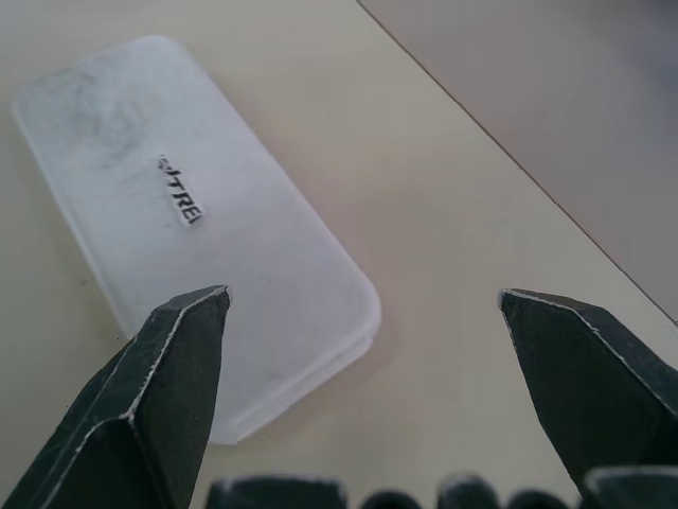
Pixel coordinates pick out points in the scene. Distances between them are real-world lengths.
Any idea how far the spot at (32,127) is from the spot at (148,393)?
Close to 7.8 in.

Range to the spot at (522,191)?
Its depth is about 8.8 in.

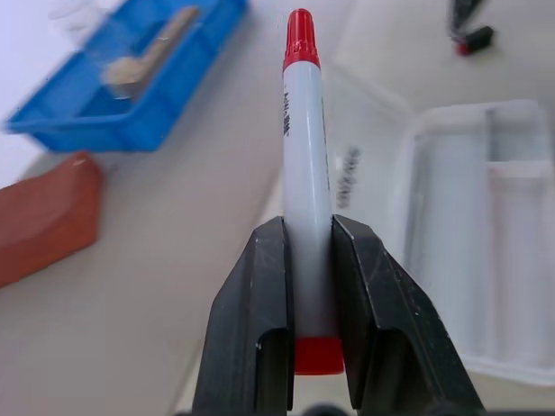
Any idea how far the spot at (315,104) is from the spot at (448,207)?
Close to 6.6 in.

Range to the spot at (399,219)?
Its depth is about 9.5 in.

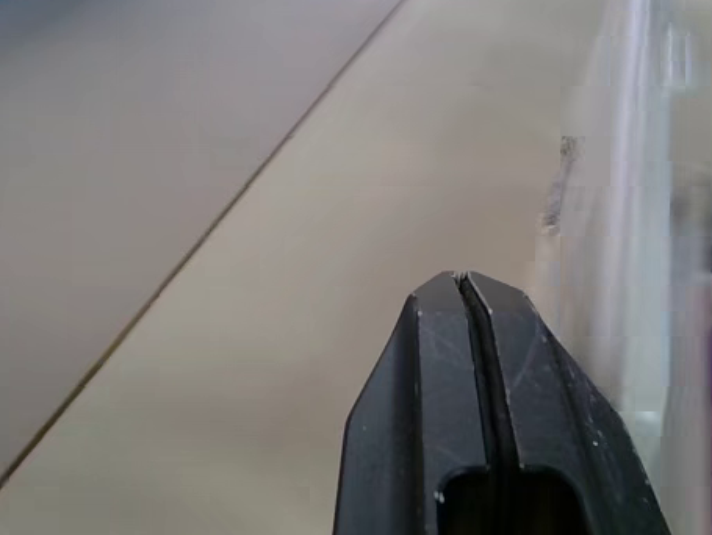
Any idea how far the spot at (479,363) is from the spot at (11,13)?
Close to 12.8 in.

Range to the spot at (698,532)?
Its depth is about 6.4 in.

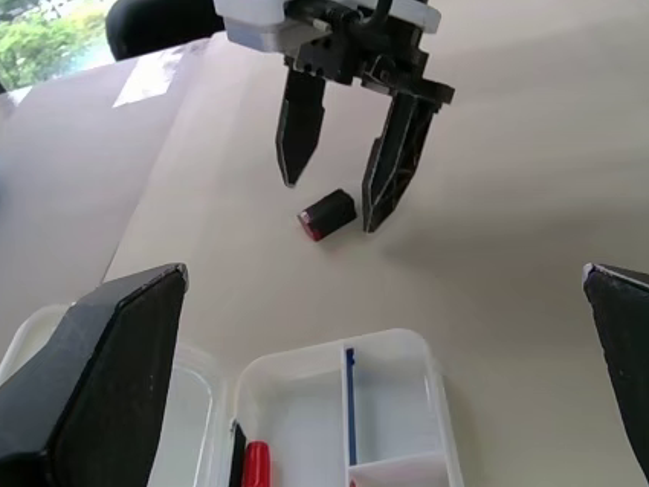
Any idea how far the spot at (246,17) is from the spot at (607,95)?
Close to 9.3 in.

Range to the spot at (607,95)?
Its depth is about 14.6 in.

